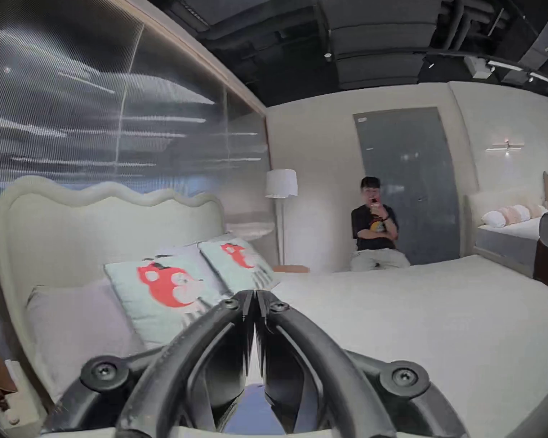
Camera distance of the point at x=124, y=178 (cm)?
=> roughly 89 centimetres
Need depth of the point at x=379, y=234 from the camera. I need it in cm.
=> roughly 169 centimetres
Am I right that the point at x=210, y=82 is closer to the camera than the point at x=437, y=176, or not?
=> yes
